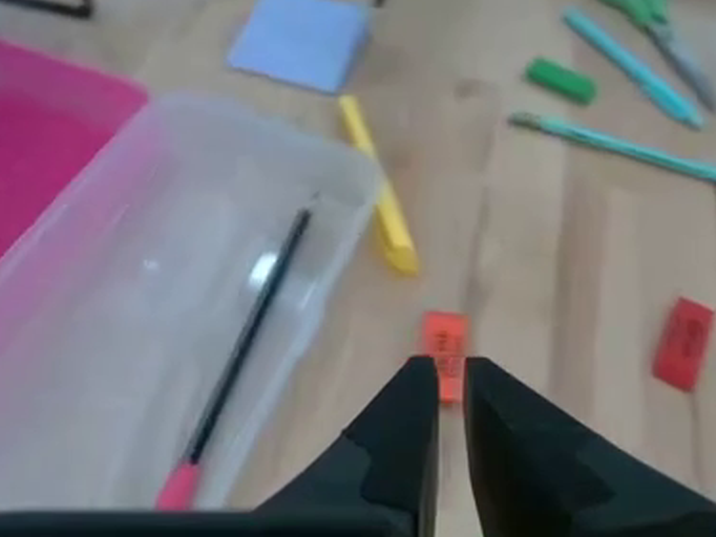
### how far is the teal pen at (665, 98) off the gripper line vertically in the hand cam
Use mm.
In tool coordinates, the vertical delta from the gripper's pointing axis to the teal pen at (665, 98) is 28mm up.

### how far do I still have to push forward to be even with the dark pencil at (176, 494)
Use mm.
Counting only the direction the gripper points, the dark pencil at (176, 494) is ahead of the jaw tips by 99mm.

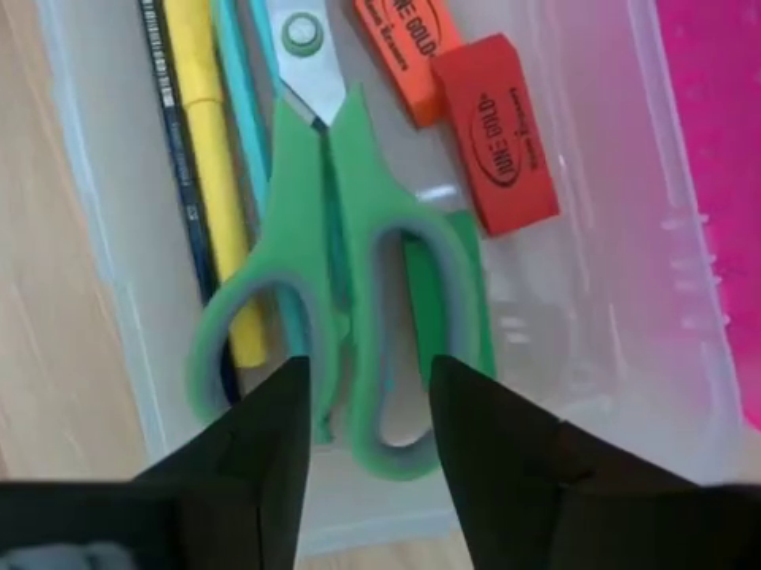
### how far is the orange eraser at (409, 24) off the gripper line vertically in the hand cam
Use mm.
In tool coordinates, the vertical delta from the gripper's pointing axis to the orange eraser at (409, 24) is 74mm up.

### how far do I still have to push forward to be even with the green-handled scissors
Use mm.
Counting only the direction the gripper points, the green-handled scissors are ahead of the jaw tips by 46mm.

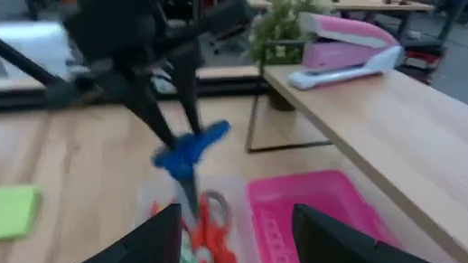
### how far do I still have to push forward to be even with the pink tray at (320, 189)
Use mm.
Counting only the direction the gripper points, the pink tray is ahead of the jaw tips by 268mm.

